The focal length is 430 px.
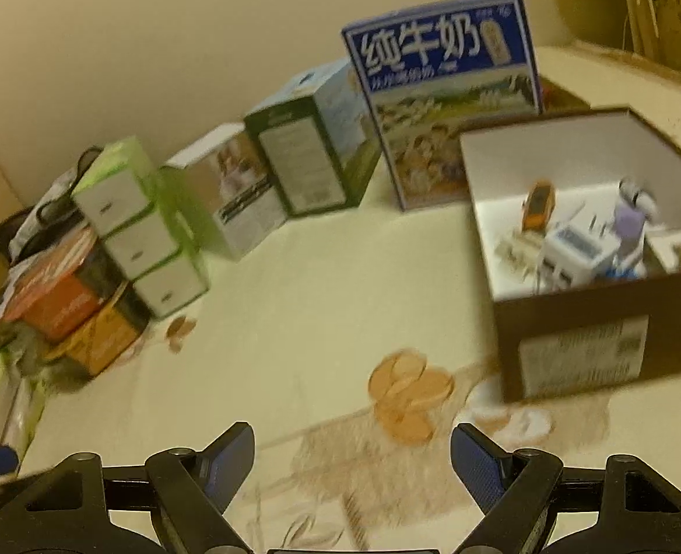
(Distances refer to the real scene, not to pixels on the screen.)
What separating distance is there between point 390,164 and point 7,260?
96.1 centimetres

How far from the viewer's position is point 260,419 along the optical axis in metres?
0.420

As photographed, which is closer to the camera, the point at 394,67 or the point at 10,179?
the point at 394,67

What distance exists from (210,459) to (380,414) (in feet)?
0.983

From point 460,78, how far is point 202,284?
476 mm

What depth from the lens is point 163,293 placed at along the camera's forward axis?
0.635 metres

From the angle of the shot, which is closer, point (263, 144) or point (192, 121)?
point (263, 144)

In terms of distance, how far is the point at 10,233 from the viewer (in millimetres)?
1077

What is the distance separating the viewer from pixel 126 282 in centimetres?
61.1

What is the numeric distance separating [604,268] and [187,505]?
1.361 ft

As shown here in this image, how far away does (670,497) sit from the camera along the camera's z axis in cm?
5.6

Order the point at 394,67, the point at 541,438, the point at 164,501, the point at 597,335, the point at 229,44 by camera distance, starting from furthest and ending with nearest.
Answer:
the point at 229,44, the point at 394,67, the point at 541,438, the point at 597,335, the point at 164,501

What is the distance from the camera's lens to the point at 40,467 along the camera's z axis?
1.584ft

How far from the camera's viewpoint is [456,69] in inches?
19.29

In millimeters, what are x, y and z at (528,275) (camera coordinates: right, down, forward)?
(203, -5, 442)

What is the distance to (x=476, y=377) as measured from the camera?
369 mm

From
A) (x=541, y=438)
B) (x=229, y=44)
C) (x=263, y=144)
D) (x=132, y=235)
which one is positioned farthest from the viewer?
(x=229, y=44)

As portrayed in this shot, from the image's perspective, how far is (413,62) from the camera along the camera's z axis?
495 mm

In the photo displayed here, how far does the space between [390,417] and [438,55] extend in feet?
1.389

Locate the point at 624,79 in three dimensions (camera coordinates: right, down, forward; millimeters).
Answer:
(689, -514, 832)

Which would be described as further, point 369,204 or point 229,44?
point 229,44

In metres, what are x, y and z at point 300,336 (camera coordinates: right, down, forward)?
(-0.046, 0.068, 0.501)

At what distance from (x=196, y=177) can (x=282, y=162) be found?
0.139 meters
